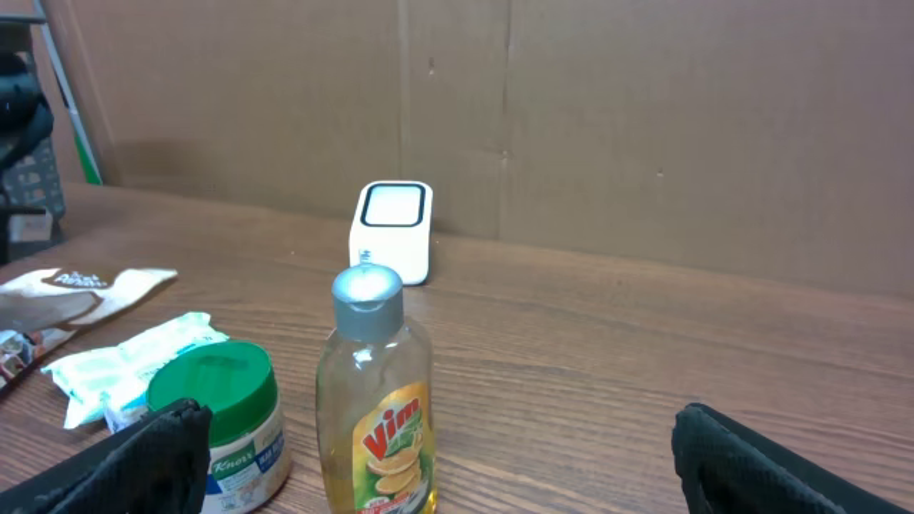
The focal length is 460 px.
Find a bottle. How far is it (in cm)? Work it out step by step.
Location: (376, 421)
Opposite edges: (318, 392), (430, 387)
Size in the image = sqrt((430 - 318)^2 + (392 - 387)^2) = 112 px
True size ≈ 5.3 cm
Depth = focal length * true size / size in the image = 460 * 5.3 / 112 = 21.8 cm
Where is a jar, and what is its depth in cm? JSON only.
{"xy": [220, 376], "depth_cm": 26.2}
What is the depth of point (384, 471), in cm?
22.3
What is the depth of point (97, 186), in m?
0.874
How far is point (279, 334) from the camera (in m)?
0.442
